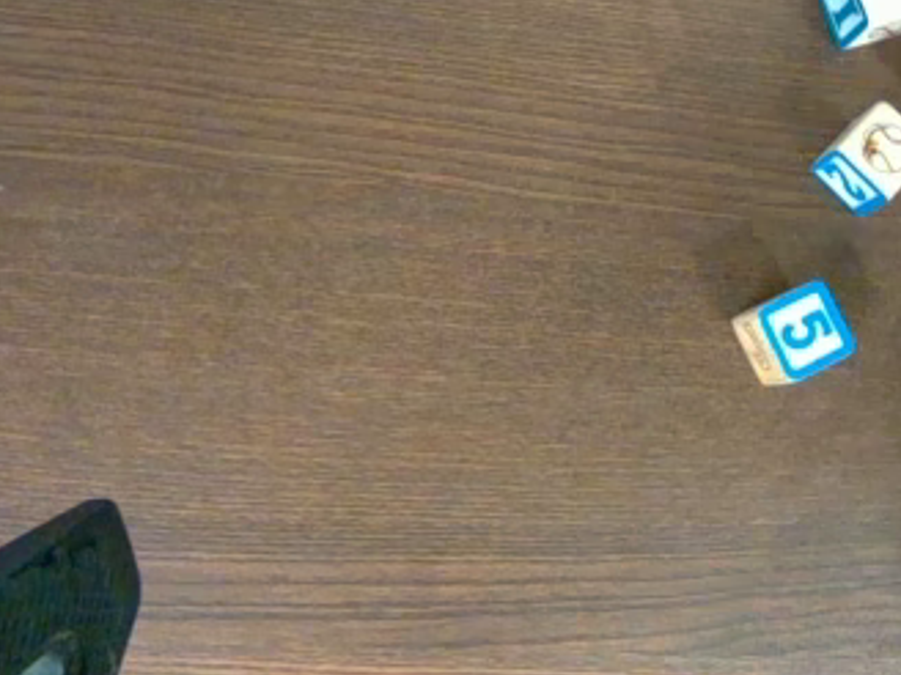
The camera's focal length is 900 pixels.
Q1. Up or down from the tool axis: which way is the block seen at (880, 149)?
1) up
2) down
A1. 2) down

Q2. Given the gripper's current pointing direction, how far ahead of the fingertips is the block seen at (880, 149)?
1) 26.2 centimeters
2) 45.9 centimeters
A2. 1) 26.2 centimeters

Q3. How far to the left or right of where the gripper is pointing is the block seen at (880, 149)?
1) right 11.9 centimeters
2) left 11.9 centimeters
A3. 1) right 11.9 centimeters

